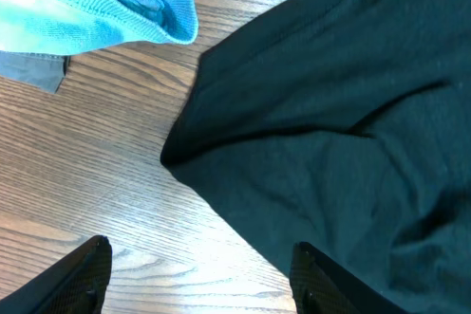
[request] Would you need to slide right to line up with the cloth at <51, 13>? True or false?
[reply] false
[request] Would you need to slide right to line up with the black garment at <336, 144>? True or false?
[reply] true
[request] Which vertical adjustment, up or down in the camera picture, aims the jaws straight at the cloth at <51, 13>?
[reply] The gripper should go up.
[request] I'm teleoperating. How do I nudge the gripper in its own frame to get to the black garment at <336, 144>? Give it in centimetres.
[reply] The gripper should go 9.9 centimeters to the right, 2.9 centimeters down and 13.5 centimeters forward.
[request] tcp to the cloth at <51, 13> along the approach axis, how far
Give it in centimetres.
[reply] 6.0 centimeters along the approach axis.
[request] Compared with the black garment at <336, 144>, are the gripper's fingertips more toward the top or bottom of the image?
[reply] The gripper's fingertips are closer to the bottom edge than the black garment at <336, 144>.
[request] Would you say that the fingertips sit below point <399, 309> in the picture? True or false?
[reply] False.
